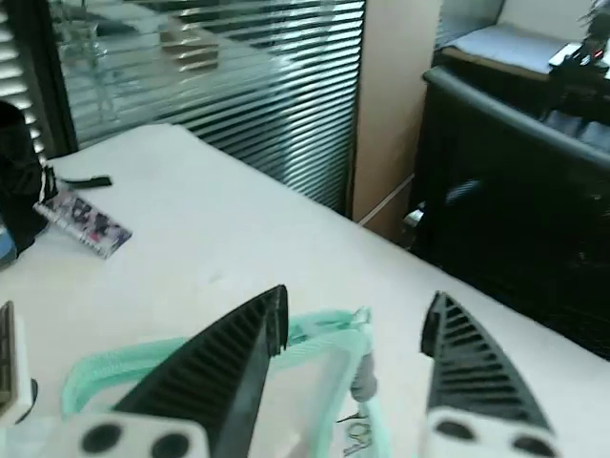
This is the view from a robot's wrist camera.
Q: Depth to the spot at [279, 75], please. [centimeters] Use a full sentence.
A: In camera coordinates, the spot at [279, 75] has a depth of 108.9 centimeters.
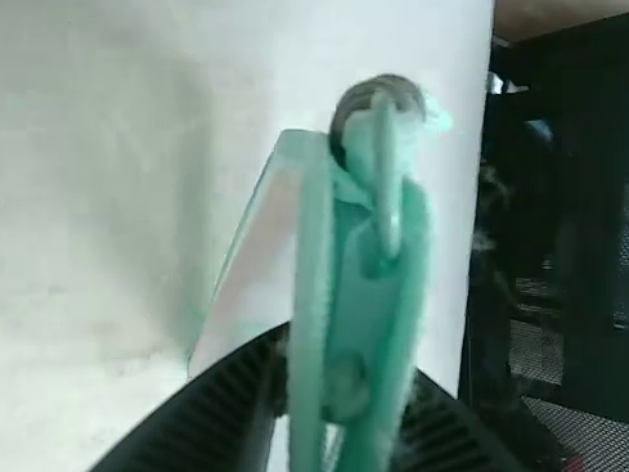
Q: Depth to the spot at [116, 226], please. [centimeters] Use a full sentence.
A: In camera coordinates, the spot at [116, 226] has a depth of 26.0 centimeters.
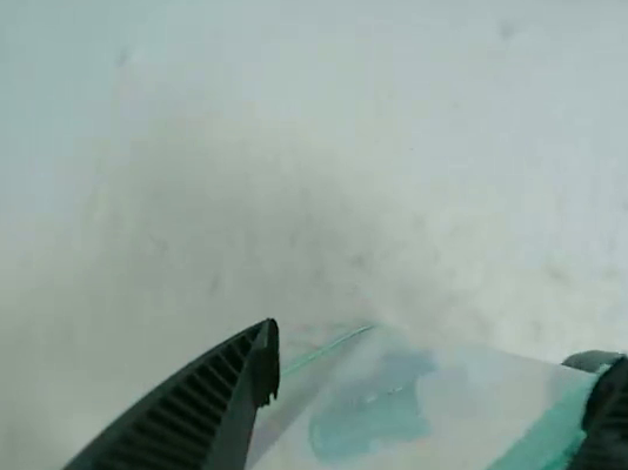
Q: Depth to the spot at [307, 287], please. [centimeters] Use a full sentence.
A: In camera coordinates, the spot at [307, 287] has a depth of 31.8 centimeters.
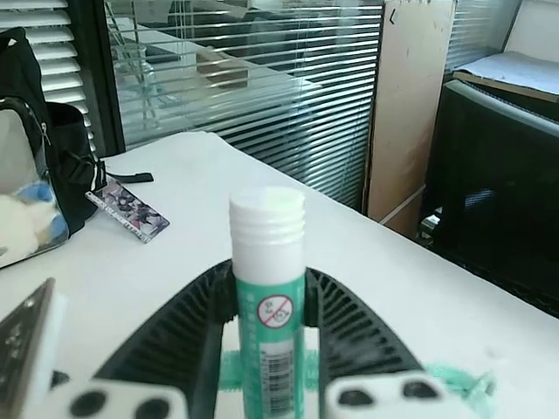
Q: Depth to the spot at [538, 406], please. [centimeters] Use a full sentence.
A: In camera coordinates, the spot at [538, 406] has a depth of 35.9 centimeters.
